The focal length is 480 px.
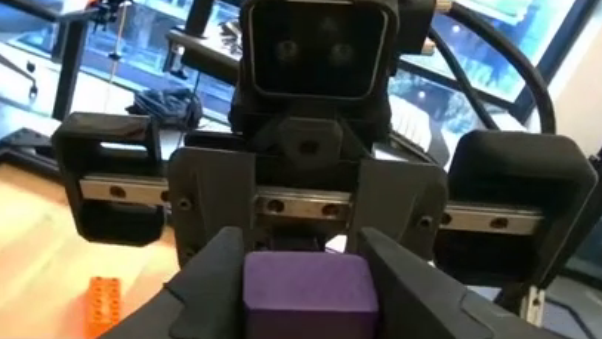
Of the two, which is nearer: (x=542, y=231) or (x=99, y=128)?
(x=99, y=128)

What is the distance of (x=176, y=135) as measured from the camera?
9.948ft

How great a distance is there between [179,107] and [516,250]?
3010 millimetres

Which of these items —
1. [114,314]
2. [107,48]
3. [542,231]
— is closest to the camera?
[542,231]

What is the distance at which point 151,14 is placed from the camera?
3.282 meters

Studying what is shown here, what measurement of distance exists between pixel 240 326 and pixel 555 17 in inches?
150.38

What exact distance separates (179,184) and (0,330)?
1.144 ft

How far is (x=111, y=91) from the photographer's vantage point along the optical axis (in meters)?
3.125

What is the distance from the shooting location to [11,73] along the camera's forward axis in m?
2.939

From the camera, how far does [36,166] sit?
2.070 feet

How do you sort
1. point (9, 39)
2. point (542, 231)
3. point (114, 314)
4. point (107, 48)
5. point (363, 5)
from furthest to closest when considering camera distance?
point (107, 48) → point (9, 39) → point (114, 314) → point (542, 231) → point (363, 5)

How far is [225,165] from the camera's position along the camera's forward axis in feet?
0.576

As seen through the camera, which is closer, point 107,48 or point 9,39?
point 9,39

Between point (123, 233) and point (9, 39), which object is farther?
point (9, 39)

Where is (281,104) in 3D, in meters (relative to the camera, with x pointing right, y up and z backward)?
(-0.008, 0.025, -0.181)

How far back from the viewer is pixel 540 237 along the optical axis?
0.197 m

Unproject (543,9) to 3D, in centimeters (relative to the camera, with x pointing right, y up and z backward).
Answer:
(161.1, 106.9, -332.8)

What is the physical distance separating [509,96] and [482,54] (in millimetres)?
357

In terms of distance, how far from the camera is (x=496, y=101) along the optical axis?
3.473 meters

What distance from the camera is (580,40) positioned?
319.2 centimetres

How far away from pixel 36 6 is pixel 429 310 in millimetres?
1995

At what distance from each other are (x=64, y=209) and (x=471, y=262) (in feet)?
1.759

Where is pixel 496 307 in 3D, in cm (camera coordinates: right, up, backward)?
(2.8, -2.0, -7.1)
